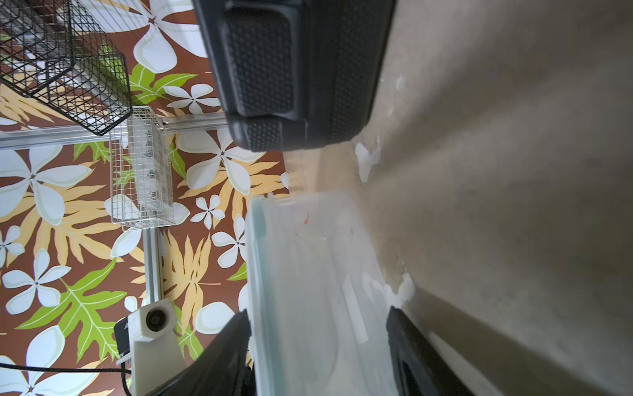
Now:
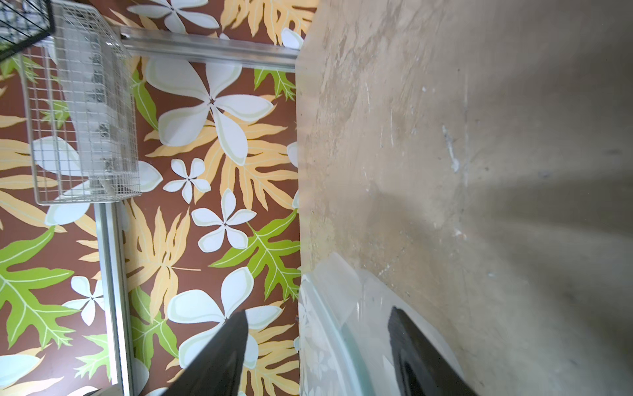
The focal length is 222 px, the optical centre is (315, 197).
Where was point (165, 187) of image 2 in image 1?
[192, 219]
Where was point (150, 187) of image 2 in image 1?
[181, 221]
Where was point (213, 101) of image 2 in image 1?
[223, 153]
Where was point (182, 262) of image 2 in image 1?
[205, 278]
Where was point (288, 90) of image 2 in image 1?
hidden
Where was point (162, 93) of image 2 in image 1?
[189, 154]
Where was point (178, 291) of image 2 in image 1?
[203, 304]
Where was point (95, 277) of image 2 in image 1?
[141, 296]
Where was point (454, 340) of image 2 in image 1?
[319, 190]
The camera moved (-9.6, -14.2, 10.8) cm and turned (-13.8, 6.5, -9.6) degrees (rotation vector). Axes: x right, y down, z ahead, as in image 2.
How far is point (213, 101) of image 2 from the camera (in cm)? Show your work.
In image 1: (223, 153)
Lens distortion: small, but non-square pixels can throw off triangulation
Estimated depth ≈ 52.1 cm
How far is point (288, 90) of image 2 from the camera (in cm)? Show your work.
In image 1: hidden, so can't triangulate
Estimated depth ≈ 56.8 cm
